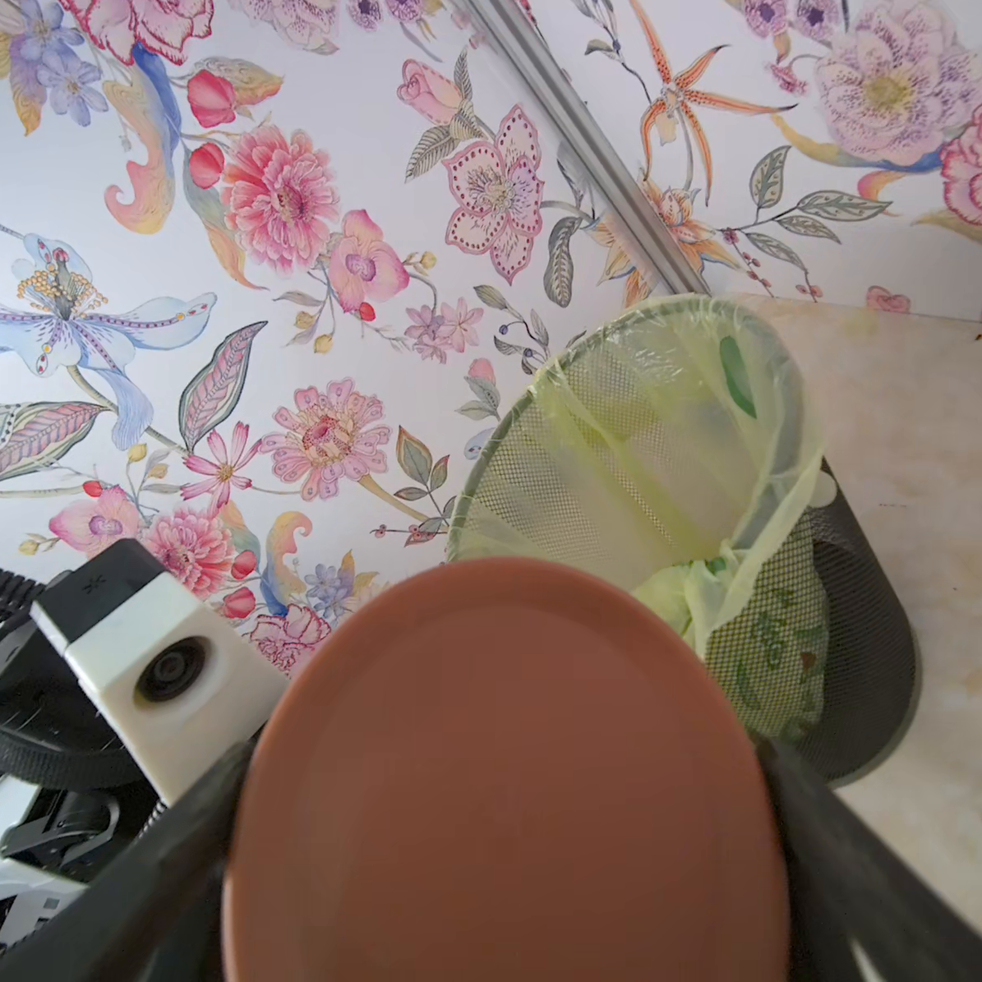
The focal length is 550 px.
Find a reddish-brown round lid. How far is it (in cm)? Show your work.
Pixel: (507, 812)
Opposite edges: (250, 769), (759, 769)
Size in pixels = 759 - 250 = 509 px
True size ≈ 7.5 cm
Depth = focal length * true size / size in pixels = 550 * 7.5 / 509 = 8.1 cm
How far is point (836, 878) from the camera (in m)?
0.071
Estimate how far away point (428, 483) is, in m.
0.758
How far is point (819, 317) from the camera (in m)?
0.609
